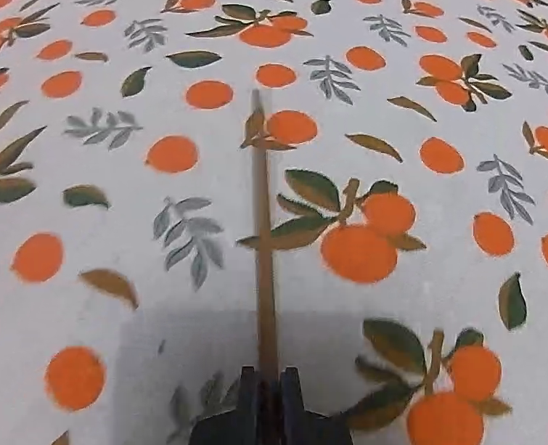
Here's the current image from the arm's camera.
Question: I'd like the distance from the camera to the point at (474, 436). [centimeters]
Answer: around 12.1 centimeters

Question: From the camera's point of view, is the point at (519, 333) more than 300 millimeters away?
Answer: no

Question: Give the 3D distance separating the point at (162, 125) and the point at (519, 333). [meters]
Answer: around 0.167 meters

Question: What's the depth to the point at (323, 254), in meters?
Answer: around 0.156 meters

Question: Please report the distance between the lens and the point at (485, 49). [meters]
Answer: around 0.250 meters

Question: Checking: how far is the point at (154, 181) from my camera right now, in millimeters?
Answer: around 170 millimeters

